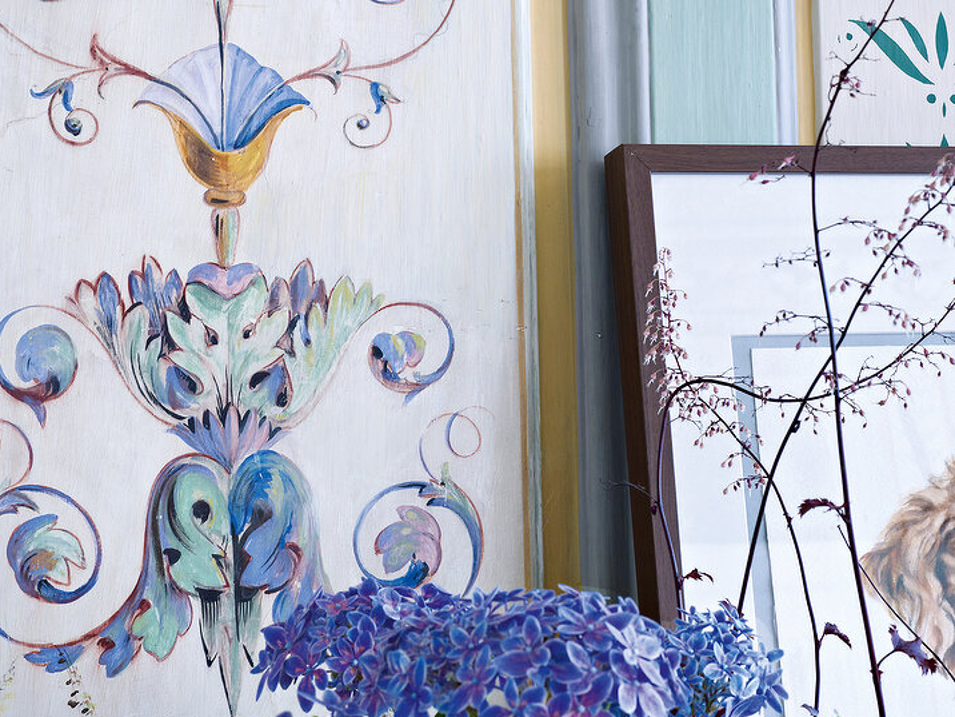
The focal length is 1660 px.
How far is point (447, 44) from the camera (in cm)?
108.8
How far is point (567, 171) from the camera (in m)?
1.10
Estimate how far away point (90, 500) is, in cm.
103.6
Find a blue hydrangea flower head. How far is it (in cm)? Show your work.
Position in the image: (480, 664)
Edges: (266, 649), (679, 678)
Size in the image = √((679 − 266)² + (678 − 649)²) = 414 px
Real size ≈ 17.9 cm
Depth = focal length × real size / size in the image = 1660 × 17.9 / 414 = 71.8 cm
